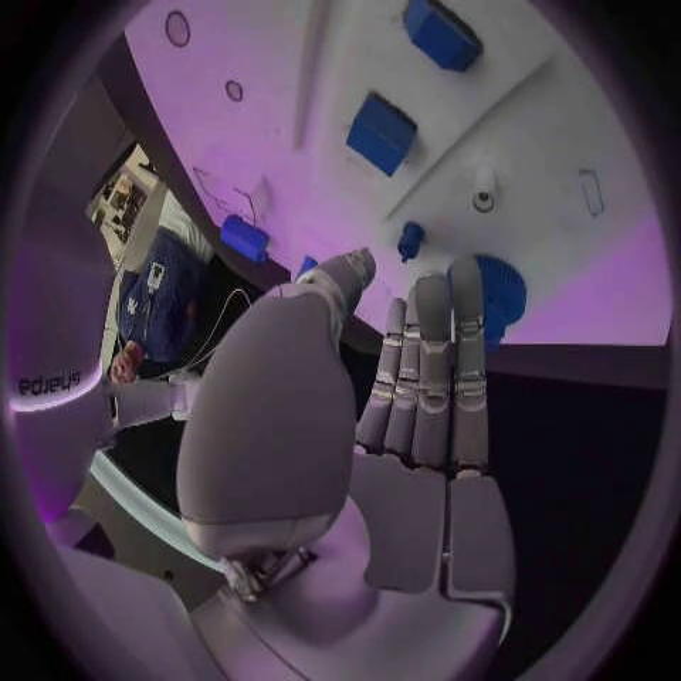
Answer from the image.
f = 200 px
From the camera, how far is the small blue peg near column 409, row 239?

Around 105 mm

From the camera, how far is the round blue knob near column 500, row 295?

Around 96 mm

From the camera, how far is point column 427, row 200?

Around 89 mm

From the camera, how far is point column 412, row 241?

Around 105 mm

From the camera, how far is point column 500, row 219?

Around 71 mm

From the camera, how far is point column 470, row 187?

Around 69 mm

